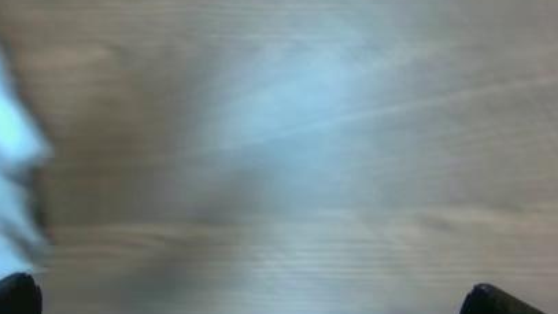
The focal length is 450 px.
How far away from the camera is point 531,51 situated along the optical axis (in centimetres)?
33.7

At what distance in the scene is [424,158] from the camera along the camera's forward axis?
12.96 inches

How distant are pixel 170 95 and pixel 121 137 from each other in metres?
0.04

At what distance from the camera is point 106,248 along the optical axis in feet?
0.98

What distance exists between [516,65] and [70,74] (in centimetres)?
31.9

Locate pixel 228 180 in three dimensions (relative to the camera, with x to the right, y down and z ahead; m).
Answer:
(-0.036, 0.016, 0.309)

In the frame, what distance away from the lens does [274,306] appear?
31.9 cm

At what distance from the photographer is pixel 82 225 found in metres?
0.30

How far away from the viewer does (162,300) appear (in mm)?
307

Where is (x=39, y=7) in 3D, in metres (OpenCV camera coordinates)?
(-0.161, -0.100, 0.284)

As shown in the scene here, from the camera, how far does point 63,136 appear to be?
0.29 meters

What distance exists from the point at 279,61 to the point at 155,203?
130mm

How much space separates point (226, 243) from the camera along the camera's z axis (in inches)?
12.26

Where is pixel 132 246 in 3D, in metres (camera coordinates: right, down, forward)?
(-0.101, 0.061, 0.302)

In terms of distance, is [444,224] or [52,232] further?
[444,224]

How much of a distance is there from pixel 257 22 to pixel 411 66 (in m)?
0.12

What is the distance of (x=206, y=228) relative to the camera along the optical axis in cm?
30.9

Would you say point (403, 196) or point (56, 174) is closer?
point (56, 174)

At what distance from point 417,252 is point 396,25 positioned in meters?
0.17

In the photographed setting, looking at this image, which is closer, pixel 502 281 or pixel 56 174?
pixel 56 174

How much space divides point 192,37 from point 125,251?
0.15 m
